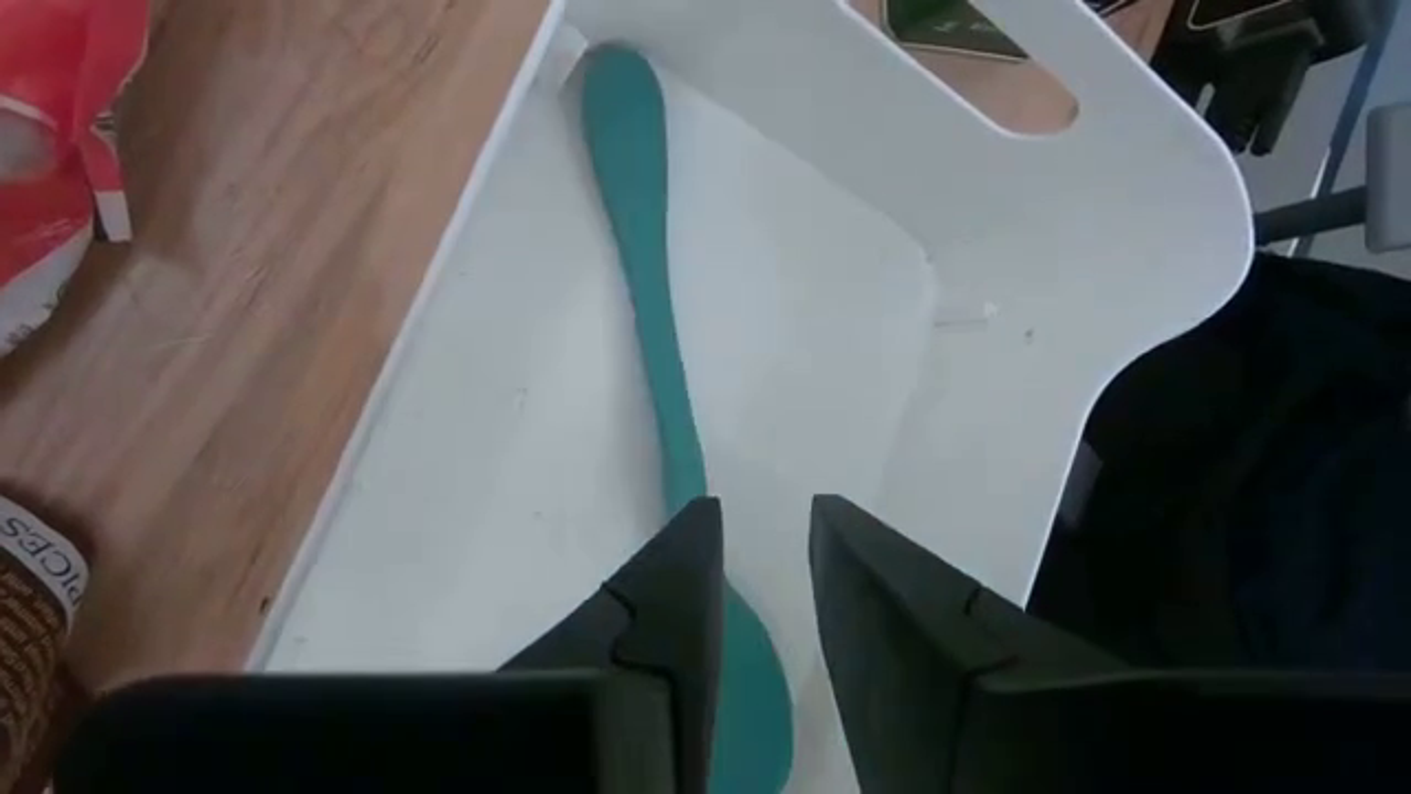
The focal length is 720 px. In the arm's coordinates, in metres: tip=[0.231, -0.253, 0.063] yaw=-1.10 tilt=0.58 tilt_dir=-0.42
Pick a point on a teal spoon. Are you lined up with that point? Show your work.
Teal spoon: at (644, 265)
Spot straight below the gripper: (620, 483)
Gap right in the image ≈ 0.005 m
Gap up in the image ≈ 0.052 m
Image right, in the arm's axes = (cos(yaw), sin(yaw)) = (cos(-1.10), sin(-1.10)) = (0.454, -0.891)
Image up, in the arm's axes = (-sin(yaw), cos(yaw)) = (0.891, 0.454)
Move = gap right · image right + gap up · image up = 0.005 · (0.454, -0.891) + 0.052 · (0.891, 0.454) = (0.049, 0.019) m
Goal = tip + move = (0.231, -0.253) + (0.049, 0.019) = (0.280, -0.234) m
Distance to move = √(0.049² + 0.019²) = 0.053 m
Lined up (within 0.02 m)? 0.053 ≥ 0.02, so no
